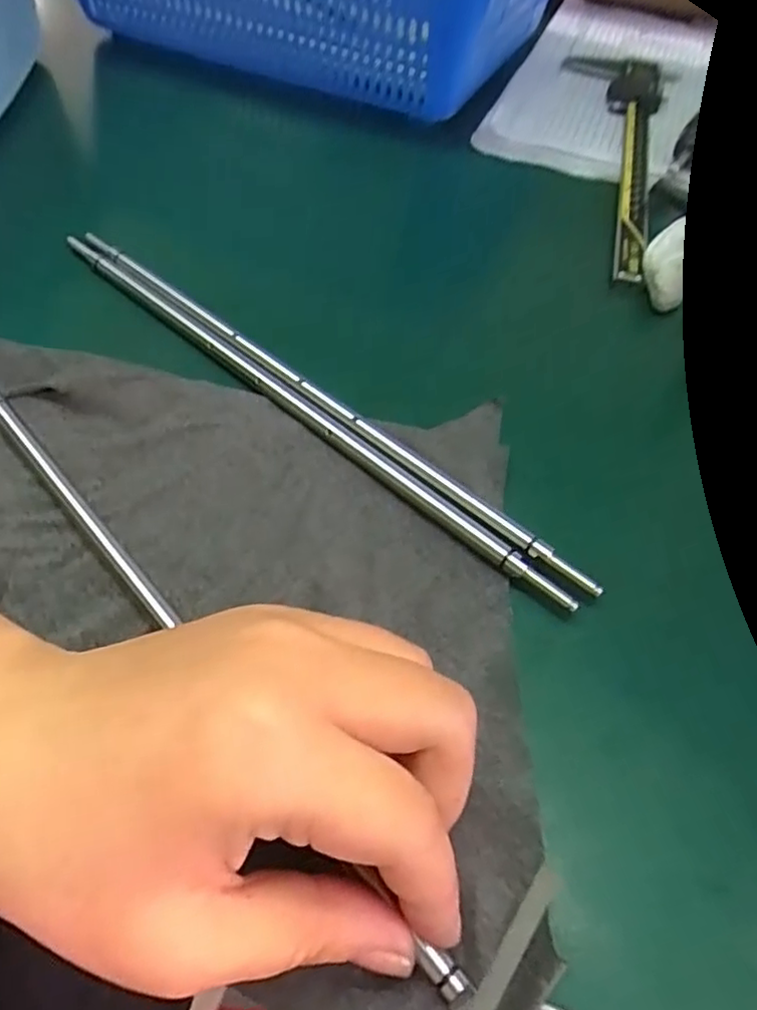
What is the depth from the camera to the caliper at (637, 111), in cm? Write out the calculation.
Edge pixels: (625, 59), (613, 283)
Real size across the view ≈ 13.8 cm
Size in pixels = sqrt((625 - 613)^2 + (283 - 59)^2) = 224 px
Focal length ≈ 650 px
Distance = focal length * real size / size in pixels = 650 * 13.8 / 224 = 40.0 cm
